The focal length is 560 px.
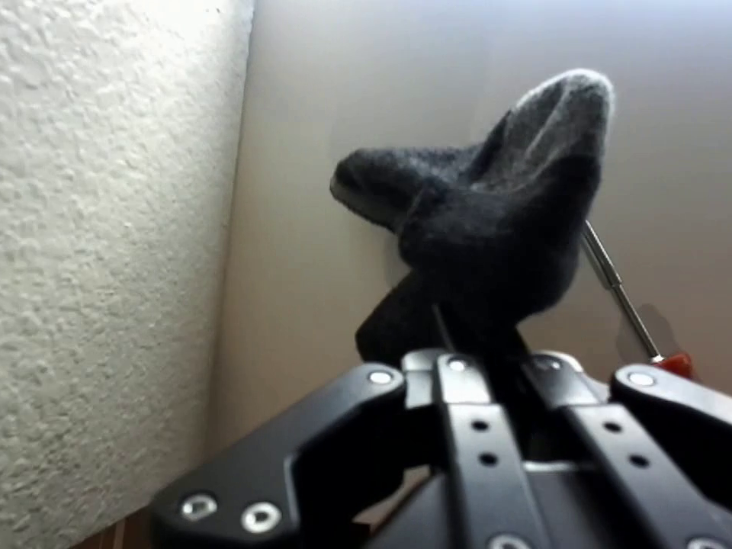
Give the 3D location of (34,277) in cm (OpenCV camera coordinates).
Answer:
(-10.8, 0.1, 18.5)

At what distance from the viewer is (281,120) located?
0.335 meters

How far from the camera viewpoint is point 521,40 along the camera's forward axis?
1.049 feet

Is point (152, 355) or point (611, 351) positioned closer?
point (152, 355)

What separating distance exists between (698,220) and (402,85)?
0.588ft

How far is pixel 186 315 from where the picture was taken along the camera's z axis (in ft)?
0.947

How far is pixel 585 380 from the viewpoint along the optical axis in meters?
0.125

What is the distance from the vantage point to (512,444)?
3.65 inches

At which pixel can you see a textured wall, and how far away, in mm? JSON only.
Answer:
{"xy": [60, 228], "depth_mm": 195}

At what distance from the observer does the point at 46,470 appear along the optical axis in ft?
0.647

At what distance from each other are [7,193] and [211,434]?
0.191 metres

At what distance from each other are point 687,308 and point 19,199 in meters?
0.305

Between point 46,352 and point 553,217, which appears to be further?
point 46,352

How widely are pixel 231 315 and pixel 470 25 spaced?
0.717 ft

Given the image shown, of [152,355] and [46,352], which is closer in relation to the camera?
[46,352]

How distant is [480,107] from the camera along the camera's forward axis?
31.9 cm

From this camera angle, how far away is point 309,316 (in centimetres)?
32.0

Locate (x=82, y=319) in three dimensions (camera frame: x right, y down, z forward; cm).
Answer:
(-10.5, 1.7, 21.0)
